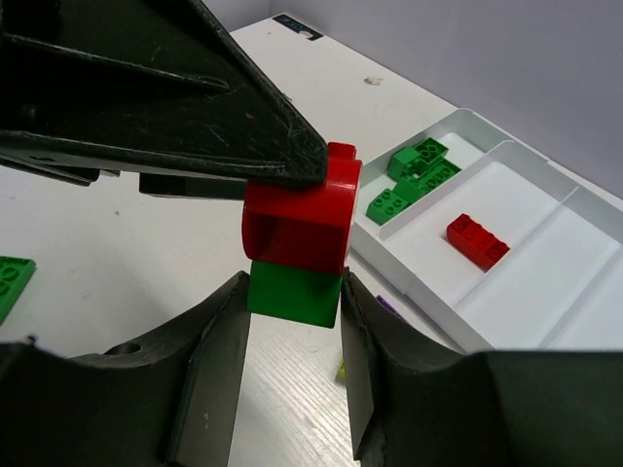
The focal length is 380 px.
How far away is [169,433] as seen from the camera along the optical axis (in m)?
0.06

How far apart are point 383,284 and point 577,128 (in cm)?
34.9

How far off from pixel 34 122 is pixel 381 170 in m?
0.42

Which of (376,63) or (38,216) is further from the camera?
(376,63)

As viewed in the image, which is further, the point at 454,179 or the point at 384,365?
the point at 454,179

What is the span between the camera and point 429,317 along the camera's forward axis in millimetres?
376

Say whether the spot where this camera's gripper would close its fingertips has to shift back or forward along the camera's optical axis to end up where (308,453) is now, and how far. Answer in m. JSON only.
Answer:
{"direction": "forward", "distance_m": 0.149}

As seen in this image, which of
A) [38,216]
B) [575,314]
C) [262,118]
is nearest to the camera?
[262,118]

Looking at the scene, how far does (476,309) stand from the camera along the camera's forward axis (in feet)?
1.25

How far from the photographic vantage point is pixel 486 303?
38.7cm

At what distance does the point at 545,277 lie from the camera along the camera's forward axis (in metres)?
0.41

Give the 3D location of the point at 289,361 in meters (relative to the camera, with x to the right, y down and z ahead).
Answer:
(-0.020, 0.109, 0.341)

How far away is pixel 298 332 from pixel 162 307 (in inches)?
5.19

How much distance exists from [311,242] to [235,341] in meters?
0.04

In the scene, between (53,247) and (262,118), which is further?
(53,247)

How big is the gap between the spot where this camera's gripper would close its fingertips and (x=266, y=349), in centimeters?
21.6

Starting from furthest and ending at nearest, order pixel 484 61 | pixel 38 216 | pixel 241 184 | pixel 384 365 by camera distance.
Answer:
pixel 484 61, pixel 38 216, pixel 241 184, pixel 384 365

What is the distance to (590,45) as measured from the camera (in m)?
0.44

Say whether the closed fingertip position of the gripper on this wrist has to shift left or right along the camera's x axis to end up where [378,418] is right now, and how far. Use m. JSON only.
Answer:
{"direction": "right", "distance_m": 0.017}

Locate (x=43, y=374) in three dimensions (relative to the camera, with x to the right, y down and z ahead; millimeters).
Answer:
(-26, 13, 37)

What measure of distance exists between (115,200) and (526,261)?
0.47 meters

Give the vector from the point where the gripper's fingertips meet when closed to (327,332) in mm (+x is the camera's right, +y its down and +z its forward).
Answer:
(21, 71, 211)

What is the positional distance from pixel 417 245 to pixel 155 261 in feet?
0.92

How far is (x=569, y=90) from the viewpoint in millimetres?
476

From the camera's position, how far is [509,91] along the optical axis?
1.737 ft

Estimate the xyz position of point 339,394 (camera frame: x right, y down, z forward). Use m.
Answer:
(0.024, 0.134, 0.327)

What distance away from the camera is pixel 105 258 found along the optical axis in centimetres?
38.9
